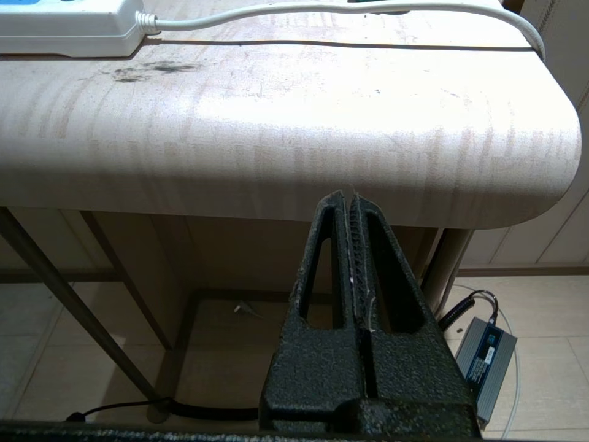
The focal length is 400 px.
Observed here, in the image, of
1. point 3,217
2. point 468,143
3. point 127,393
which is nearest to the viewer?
point 468,143

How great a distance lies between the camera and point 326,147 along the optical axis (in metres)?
0.236

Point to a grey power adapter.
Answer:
[487,355]

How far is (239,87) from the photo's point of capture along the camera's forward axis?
0.251 metres

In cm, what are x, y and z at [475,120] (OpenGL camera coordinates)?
(10.7, 6.0, -23.2)

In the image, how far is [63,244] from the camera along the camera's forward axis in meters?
0.847

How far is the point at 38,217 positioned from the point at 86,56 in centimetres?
64.7

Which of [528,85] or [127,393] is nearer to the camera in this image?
[528,85]

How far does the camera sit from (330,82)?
0.829 feet

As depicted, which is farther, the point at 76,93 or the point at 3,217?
the point at 3,217

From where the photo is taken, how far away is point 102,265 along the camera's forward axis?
92.4 cm

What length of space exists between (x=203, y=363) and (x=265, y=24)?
70.0 centimetres

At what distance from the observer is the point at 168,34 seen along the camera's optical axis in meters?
0.296

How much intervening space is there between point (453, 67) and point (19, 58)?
29.0 cm

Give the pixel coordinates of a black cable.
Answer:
[207, 409]

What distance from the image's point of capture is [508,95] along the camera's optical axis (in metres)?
0.240

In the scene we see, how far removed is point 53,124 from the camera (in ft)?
0.808

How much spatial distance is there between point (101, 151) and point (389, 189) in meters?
0.175

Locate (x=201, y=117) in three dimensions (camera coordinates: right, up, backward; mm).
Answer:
(-55, 61, -240)
